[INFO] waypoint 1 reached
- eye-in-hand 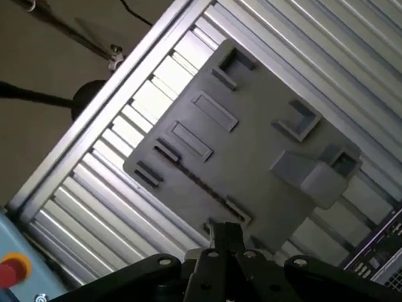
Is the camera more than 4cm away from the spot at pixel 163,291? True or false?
True.

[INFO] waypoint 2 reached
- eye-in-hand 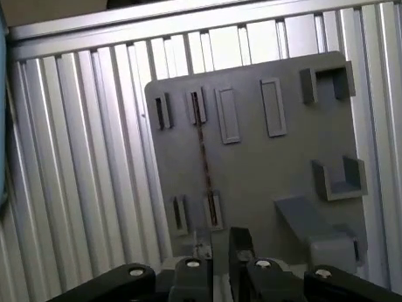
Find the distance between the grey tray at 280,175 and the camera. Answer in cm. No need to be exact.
Roughly 36cm.

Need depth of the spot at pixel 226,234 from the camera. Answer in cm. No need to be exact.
Roughly 37cm.

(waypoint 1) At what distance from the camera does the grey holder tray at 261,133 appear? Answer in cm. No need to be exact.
Roughly 36cm.

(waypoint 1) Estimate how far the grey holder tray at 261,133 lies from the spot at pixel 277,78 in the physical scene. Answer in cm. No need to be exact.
Roughly 7cm.

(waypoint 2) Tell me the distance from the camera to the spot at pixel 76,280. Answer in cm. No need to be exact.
Roughly 39cm.

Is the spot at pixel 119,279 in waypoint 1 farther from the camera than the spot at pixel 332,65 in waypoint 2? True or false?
False.

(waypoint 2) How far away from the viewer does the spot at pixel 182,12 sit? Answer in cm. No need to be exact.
Roughly 35cm.

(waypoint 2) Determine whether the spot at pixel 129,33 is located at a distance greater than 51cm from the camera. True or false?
False.

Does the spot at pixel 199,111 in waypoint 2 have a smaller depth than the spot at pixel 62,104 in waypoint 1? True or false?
True.

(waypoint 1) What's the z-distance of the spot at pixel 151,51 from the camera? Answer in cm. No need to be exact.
Roughly 36cm.

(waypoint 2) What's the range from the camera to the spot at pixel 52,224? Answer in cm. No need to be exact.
Roughly 39cm.

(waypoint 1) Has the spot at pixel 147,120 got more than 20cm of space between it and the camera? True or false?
True.

